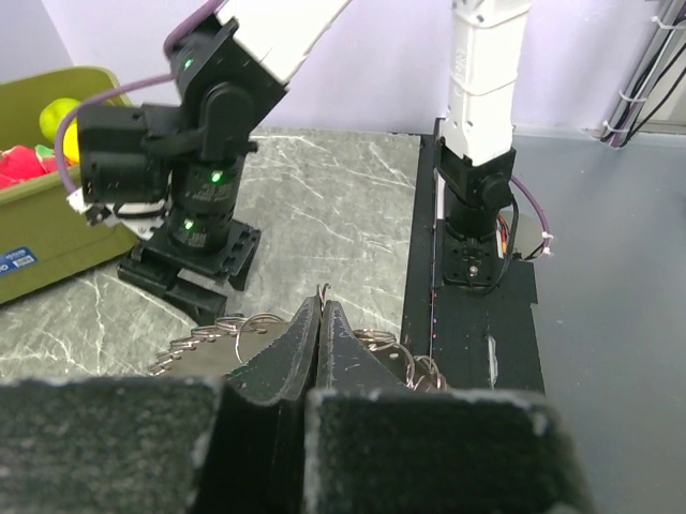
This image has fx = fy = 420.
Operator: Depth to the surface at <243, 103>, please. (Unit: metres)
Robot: 0.28 m
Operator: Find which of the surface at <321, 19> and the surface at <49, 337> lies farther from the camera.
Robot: the surface at <49, 337>
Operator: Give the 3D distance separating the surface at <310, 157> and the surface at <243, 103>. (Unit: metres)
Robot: 0.44 m
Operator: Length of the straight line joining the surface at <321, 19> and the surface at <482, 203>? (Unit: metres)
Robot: 0.29 m
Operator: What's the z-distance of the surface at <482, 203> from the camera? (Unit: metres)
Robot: 0.48 m
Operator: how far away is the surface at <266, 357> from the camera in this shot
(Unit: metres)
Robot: 0.09 m
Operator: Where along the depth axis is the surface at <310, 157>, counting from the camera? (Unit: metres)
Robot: 0.72 m
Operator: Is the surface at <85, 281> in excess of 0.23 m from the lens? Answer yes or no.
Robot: yes
